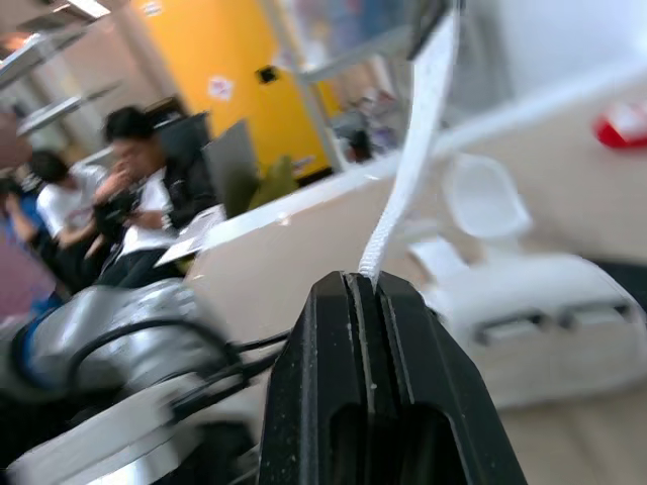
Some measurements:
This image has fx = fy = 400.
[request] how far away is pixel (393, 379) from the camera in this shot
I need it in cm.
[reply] 6.2 cm
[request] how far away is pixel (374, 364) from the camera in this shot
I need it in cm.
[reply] 6.3 cm
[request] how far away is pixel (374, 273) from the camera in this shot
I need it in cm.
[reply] 8.6 cm
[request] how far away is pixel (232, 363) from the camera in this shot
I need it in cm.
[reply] 22.2 cm
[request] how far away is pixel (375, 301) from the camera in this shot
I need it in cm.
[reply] 7.7 cm
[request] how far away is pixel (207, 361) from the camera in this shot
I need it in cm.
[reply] 21.8 cm
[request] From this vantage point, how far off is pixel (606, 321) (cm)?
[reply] 17.9 cm
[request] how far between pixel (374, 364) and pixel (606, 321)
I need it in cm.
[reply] 16.9 cm
